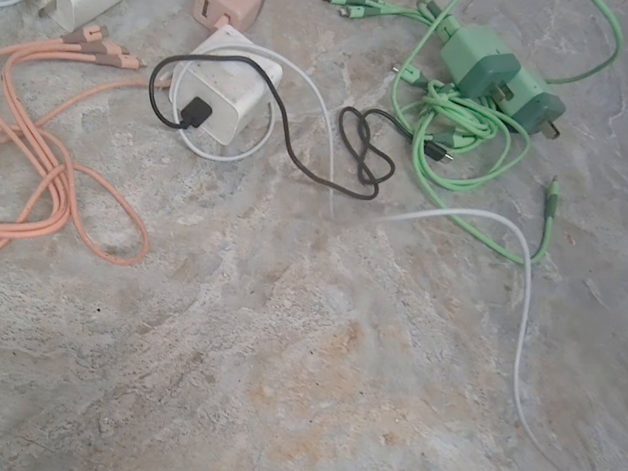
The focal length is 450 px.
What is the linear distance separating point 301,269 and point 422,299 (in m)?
0.088

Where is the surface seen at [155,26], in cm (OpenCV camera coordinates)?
(-12.3, -14.8, 35.6)

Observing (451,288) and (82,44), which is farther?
(451,288)

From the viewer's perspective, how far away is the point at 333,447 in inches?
10.08

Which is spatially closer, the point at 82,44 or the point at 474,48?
the point at 82,44

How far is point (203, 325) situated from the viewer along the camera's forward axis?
25.5cm

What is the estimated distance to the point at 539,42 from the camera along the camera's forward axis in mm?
571

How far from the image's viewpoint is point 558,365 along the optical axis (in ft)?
1.196

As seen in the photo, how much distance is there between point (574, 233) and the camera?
1.457ft

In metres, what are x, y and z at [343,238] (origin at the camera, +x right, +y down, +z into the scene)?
(0.016, 0.004, 0.335)

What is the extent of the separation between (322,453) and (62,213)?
0.191m

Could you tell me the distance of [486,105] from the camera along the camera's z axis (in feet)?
1.541

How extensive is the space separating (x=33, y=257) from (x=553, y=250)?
38.5cm

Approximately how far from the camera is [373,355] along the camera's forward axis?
0.299 m

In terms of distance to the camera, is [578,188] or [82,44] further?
[578,188]

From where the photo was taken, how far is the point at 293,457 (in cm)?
24.2

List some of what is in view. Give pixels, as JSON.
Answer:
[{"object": "orange cable", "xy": [58, 203]}, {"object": "black cable", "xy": [197, 113]}]

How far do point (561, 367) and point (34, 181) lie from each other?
0.369m
